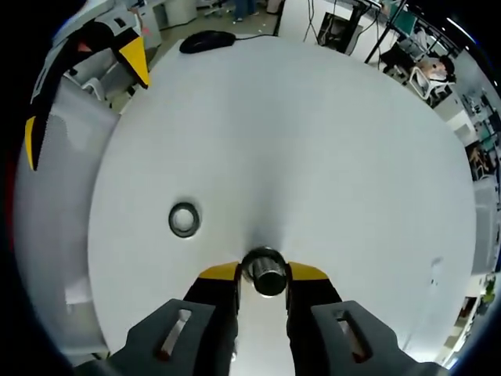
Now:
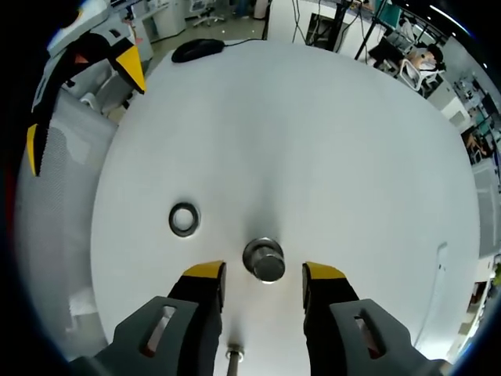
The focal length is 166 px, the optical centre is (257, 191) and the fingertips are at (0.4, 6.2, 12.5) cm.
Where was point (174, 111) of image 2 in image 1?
[179, 106]
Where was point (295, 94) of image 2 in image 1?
[304, 96]
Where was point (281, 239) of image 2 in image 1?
[281, 248]
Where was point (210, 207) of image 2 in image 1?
[211, 209]
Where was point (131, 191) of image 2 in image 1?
[131, 188]
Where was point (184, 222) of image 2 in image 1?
[184, 222]
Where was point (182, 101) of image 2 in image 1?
[188, 96]
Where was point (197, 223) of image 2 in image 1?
[198, 225]
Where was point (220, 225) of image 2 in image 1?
[220, 228]
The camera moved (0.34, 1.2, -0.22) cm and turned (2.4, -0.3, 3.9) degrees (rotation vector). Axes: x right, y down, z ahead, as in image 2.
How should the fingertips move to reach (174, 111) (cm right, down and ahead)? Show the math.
Match in image 1: (179, 106)
Lens distortion: too large to triangulate
Depth by eye ≈ 19.6 cm
Right of the camera ≈ -11.8 cm
Down from the camera ≈ -11.4 cm
Offset = (right, down, depth) - fingertips = (-11.8, -11.4, 19.6) - (0.4, 6.2, 12.5) = (-12.2, -17.6, 7.1) cm
Between the fingers? no
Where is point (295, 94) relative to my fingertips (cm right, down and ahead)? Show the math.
Match in image 1: (304, 96)
Lens distortion: too large to triangulate
Depth by eye ≈ 20.7 cm
Right of the camera ≈ 5.4 cm
Down from the camera ≈ -14.1 cm
Offset = (right, down, depth) - fingertips = (5.4, -14.1, 20.7) - (0.4, 6.2, 12.5) = (5.0, -20.3, 8.2) cm
Between the fingers? no
